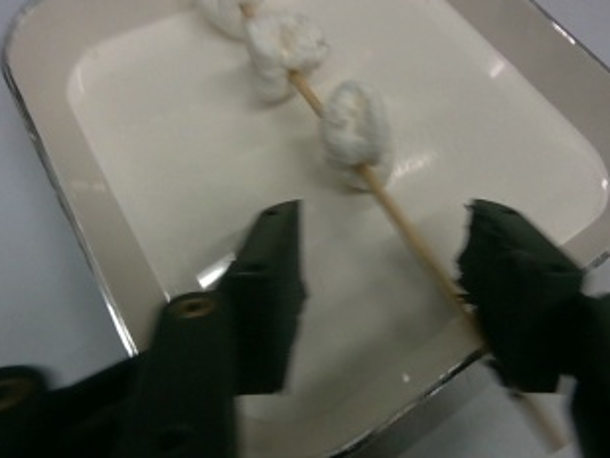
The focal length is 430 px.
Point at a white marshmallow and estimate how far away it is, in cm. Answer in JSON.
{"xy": [356, 123], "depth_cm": 11.0}
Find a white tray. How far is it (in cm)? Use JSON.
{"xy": [528, 133], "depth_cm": 13.9}
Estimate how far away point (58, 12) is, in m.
0.127
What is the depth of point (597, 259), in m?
0.106
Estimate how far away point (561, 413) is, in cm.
10.5
